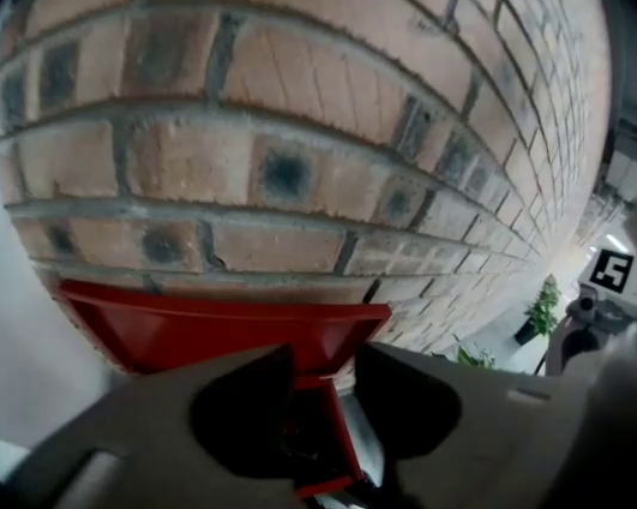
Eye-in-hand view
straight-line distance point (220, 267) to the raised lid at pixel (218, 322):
5 cm
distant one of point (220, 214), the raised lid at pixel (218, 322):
the raised lid at pixel (218, 322)
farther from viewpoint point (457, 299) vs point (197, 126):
point (457, 299)
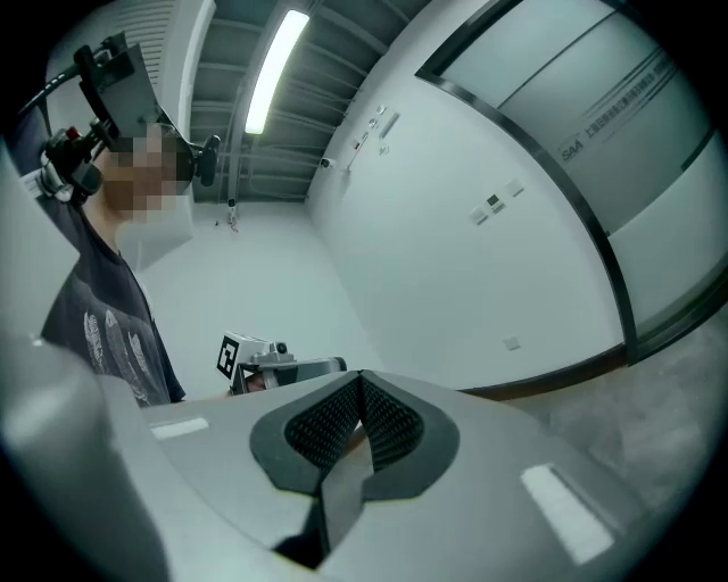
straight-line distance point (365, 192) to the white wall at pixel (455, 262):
112 cm
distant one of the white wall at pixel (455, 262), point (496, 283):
the white wall at pixel (455, 262)
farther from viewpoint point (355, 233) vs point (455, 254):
point (355, 233)
